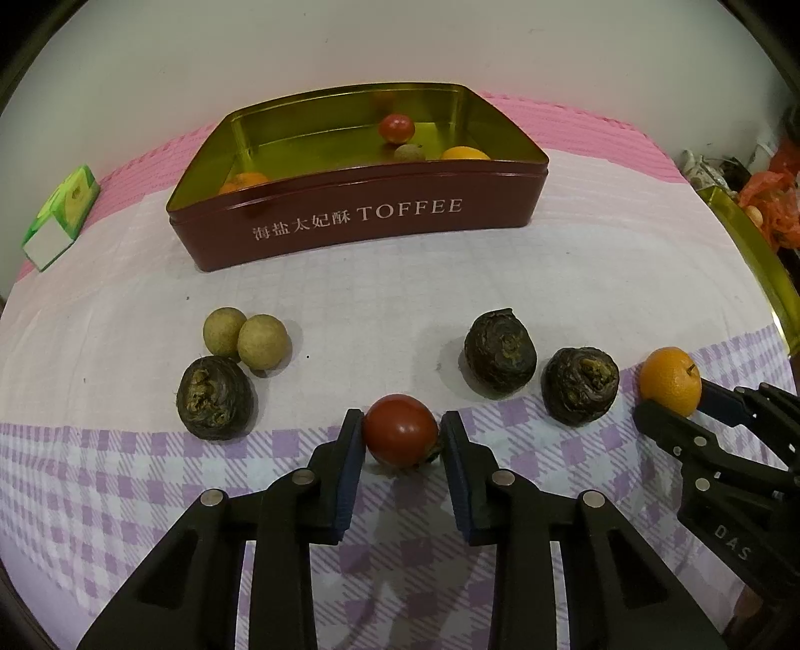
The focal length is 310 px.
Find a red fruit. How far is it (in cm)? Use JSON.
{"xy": [401, 432], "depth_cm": 10.3}
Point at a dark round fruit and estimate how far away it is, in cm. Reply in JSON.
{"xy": [215, 393], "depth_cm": 10.9}
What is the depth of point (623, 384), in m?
0.137
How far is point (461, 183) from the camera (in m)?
0.152
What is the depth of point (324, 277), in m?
0.164
